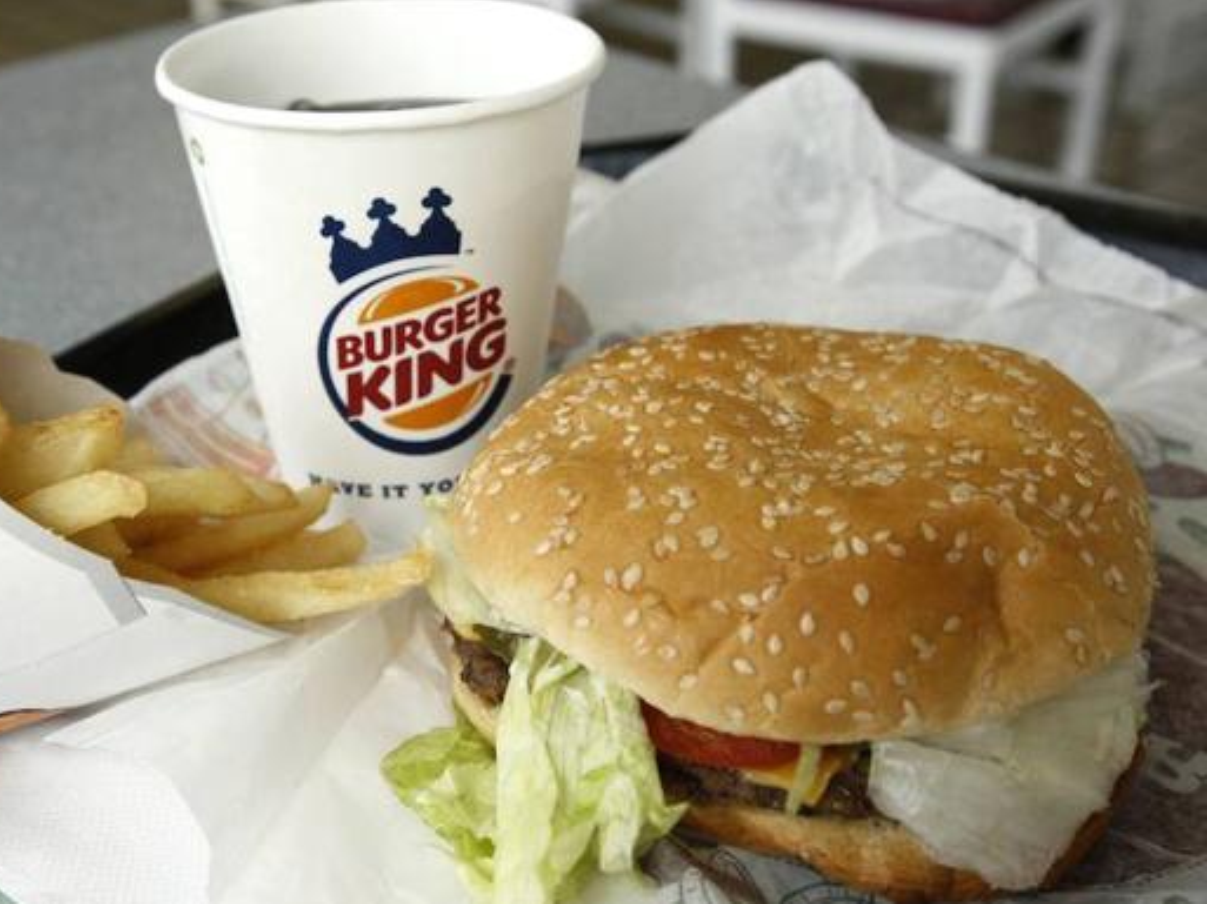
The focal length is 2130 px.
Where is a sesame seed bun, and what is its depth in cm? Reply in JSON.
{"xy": [815, 528], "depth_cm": 34.9}
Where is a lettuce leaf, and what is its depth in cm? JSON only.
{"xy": [1015, 778], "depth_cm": 35.0}
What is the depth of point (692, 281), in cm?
49.7
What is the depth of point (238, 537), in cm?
38.7
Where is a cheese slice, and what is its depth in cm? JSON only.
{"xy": [789, 773], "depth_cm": 35.4}
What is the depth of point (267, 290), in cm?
40.5
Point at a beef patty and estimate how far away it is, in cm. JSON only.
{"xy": [681, 775], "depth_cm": 36.4}
